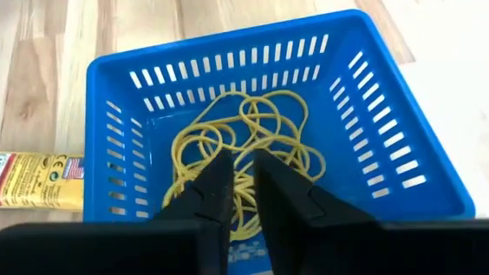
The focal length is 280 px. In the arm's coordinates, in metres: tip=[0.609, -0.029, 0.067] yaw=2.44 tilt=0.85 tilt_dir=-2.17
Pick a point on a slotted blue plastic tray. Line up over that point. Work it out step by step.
Slotted blue plastic tray: pixel (318, 56)
Spot straight below the gripper: (251, 193)
Offset right in the image ~ 0.045 m
Offset up in the image ~ 0.079 m
Image right, in the arm's axes = (cos(yaw), sin(yaw)) = (cos(2.44), sin(2.44)) = (-0.764, 0.645)
Image up, in the arm's axes = (-sin(yaw), cos(yaw)) = (-0.645, -0.764)
Move = offset right * image right + offset up * image up = 0.045 * (-0.764, 0.645) + 0.079 * (-0.645, -0.764) = (-0.085, -0.031) m
Goal = tip + move = (0.609, -0.029) + (-0.085, -0.031) = (0.524, -0.060) m
Length of the move = sqrt((-0.085)**2 + (-0.031)**2) = 0.090 m
Already lined up (within 0.02 m)? 0.090 >= 0.02, so no
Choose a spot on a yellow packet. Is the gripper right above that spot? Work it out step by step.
Yellow packet: pixel (11, 180)
Spot straight below the gripper: (251, 193)
Offset right in the image ~ -0.138 m
Offset up in the image ~ 0.007 m
Image right, in the arm's axes = (cos(yaw), sin(yaw)) = (cos(2.44), sin(2.44)) = (-0.764, 0.645)
Image up, in the arm's axes = (-sin(yaw), cos(yaw)) = (-0.645, -0.764)
Move = offset right * image right + offset up * image up = -0.138 * (-0.764, 0.645) + 0.007 * (-0.645, -0.764) = (0.101, -0.094) m
Goal = tip + move = (0.609, -0.029) + (0.101, -0.094) = (0.710, -0.123) m
Length of the move = sqrt(0.101**2 + (-0.094)**2) = 0.138 m
Lined up (within 0.02 m)? 0.138 >= 0.02, so no
